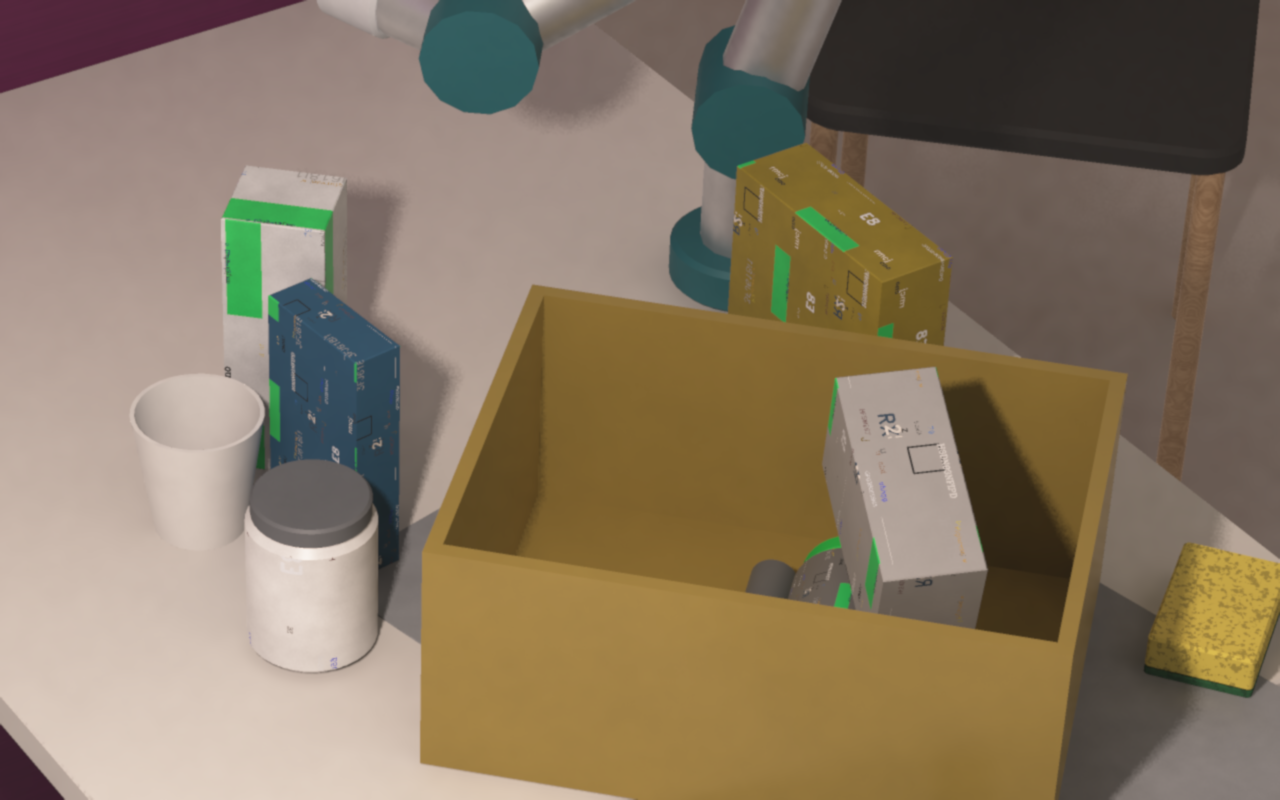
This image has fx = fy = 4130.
[INFO] the sponge seen at [1215, 620] depth (from camera): 2.72 m
[INFO] camera depth of the point at [341, 367]: 2.68 m
[INFO] depth of the cup seen at [198, 456]: 2.73 m
[INFO] the box seen at [336, 395] z distance from camera: 2.70 m
[INFO] Euclidean the box seen at [336, 395]–the sponge seen at [1215, 620]: 0.60 m
